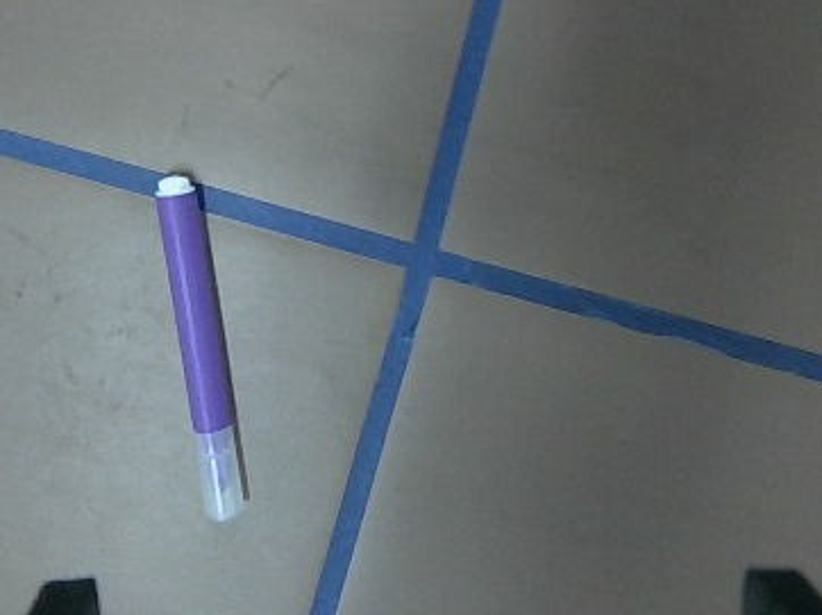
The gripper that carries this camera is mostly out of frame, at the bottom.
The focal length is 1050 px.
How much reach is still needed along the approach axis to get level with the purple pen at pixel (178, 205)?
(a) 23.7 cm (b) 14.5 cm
a
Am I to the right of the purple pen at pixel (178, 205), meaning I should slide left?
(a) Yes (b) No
a
